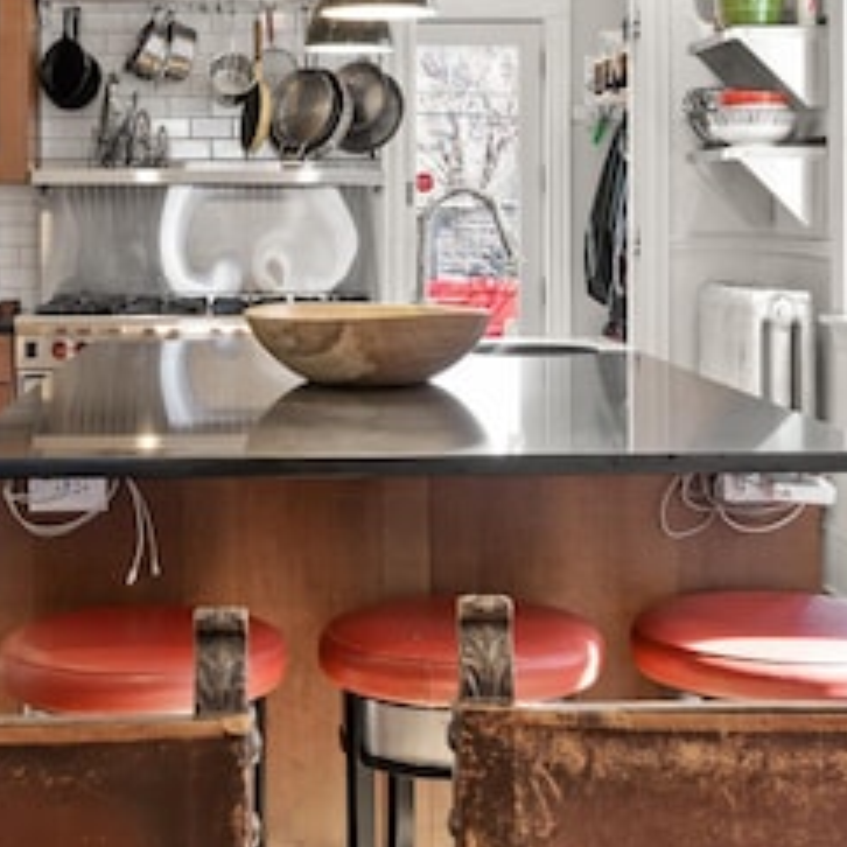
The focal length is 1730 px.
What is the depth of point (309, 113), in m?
5.914
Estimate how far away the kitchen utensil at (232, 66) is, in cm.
603.5
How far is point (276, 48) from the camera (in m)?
6.043
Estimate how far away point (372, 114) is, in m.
5.941
